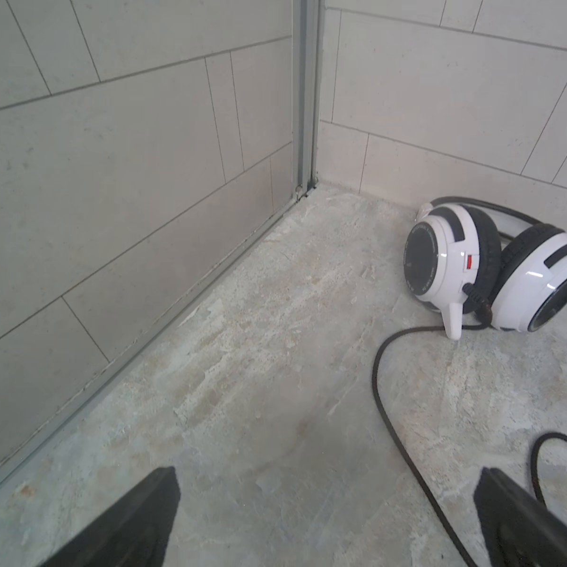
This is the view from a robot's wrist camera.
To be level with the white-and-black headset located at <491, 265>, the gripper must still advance 19 cm.
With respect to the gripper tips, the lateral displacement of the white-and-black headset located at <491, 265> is 14 cm right.
